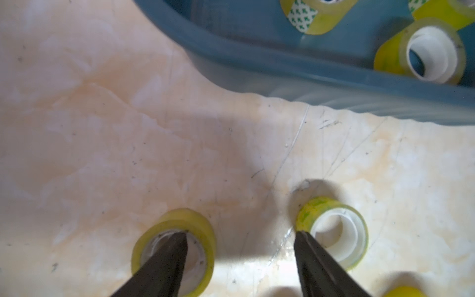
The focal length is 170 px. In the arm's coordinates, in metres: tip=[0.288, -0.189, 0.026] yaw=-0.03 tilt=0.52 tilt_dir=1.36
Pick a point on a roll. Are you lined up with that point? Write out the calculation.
Roll: at (203, 227)
Going straight down, the gripper lands at: (237, 228)
Error right in the image ≈ -0.021 m
Error up in the image ≈ 0.005 m
Image right, in the arm's axes = (cos(yaw), sin(yaw)) = (cos(-0.03), sin(-0.03)) = (1.000, -0.030)
Image up, in the arm's axes = (-sin(yaw), cos(yaw)) = (0.030, 1.000)
Move = error right × image right + error up × image up = -0.021 × (1.000, -0.030) + 0.005 × (0.030, 1.000) = (-0.021, 0.006) m
New position = tip + move = (0.288, -0.189) + (-0.021, 0.006) = (0.267, -0.183) m
Length of the move = √((-0.021)² + 0.006²) = 0.022 m
Lined up (within 0.02 m)? 0.022 ≥ 0.02, so no
